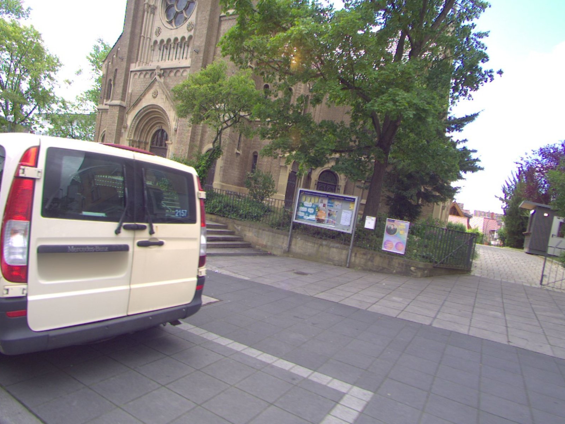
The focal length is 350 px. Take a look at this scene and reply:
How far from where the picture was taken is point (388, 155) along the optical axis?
40.9 ft

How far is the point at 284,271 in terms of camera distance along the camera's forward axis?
338 inches

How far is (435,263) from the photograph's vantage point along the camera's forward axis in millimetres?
9805

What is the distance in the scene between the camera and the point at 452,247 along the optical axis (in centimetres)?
1136

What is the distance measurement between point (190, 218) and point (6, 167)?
58.1 inches

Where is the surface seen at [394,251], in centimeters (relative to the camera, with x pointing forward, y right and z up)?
(978, 313, -107)

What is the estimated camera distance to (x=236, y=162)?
65.8ft

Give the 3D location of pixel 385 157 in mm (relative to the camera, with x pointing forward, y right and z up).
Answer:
(11681, 3413, 1723)

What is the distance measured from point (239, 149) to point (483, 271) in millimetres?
13775

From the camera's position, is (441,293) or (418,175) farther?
(418,175)

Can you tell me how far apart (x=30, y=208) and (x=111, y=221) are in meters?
0.53

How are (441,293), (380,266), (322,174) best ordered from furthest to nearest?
(322,174) > (380,266) > (441,293)

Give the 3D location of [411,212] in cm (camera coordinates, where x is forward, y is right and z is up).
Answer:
(2211, 811, -4)

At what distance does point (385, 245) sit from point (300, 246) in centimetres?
268

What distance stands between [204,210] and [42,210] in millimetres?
1466

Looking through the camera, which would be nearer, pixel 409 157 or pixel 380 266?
pixel 380 266

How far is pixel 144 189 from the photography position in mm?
2938

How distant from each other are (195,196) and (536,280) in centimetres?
1120

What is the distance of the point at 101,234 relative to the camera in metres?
2.68

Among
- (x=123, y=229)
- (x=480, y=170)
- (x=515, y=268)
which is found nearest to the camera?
(x=123, y=229)

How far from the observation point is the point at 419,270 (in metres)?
9.35

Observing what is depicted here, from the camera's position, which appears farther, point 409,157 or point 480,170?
point 480,170

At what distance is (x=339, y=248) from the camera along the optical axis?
34.5ft
